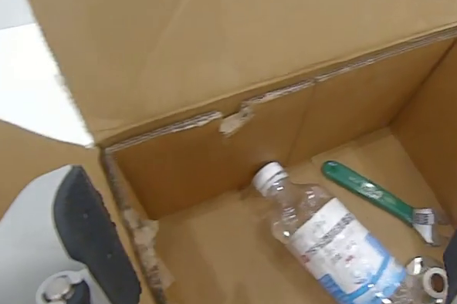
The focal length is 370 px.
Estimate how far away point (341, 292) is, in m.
0.300
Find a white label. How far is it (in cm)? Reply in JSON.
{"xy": [334, 244], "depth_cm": 30.1}
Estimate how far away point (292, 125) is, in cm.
31.8
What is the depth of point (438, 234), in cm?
39.9
